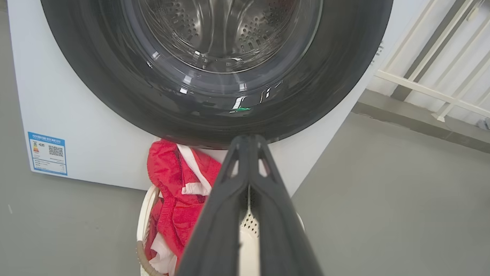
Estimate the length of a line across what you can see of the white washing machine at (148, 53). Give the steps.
Physical size: about 64.0 cm
Opposite edges: (13, 53), (387, 53)
Apparent size = 387 - 13 = 374 px
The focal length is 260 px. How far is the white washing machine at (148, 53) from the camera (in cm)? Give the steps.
Depth = focal length * physical size / apparent size = 260 * 64.0 / 374 = 44.5 cm
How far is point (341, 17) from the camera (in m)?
0.40
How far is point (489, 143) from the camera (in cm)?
178.7
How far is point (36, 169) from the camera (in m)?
0.56
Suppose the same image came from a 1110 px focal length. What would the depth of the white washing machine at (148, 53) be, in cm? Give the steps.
Depth = focal length * physical size / apparent size = 1110 * 64.0 / 374 = 189.9 cm
